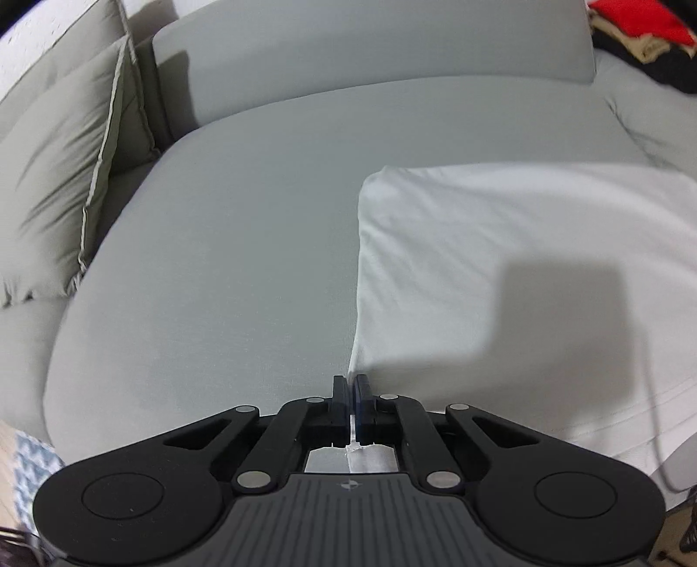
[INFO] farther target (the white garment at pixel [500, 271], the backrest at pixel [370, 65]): backrest
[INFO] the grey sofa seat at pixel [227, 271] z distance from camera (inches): 10.4
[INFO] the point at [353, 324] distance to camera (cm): 20.4
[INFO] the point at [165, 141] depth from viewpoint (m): 0.549
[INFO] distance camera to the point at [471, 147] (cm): 30.1
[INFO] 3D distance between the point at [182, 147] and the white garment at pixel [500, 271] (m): 0.554
